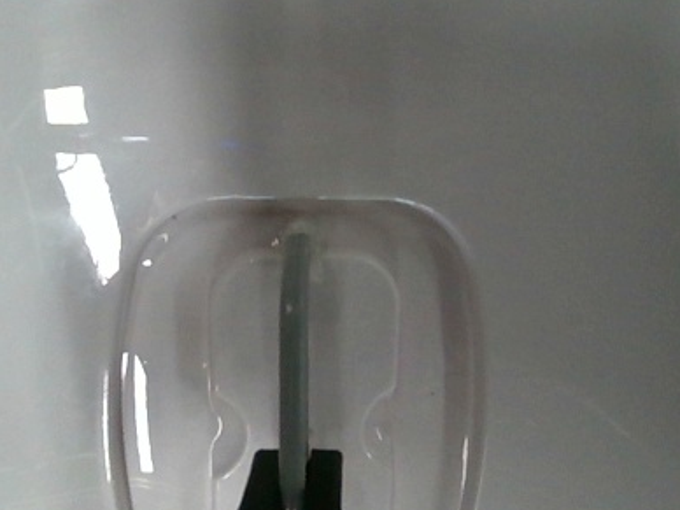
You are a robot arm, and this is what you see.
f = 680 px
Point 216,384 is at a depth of 212 mm.
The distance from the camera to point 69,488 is 215 mm.
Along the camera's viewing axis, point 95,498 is 216 mm out.
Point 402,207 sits 213 mm from the camera.
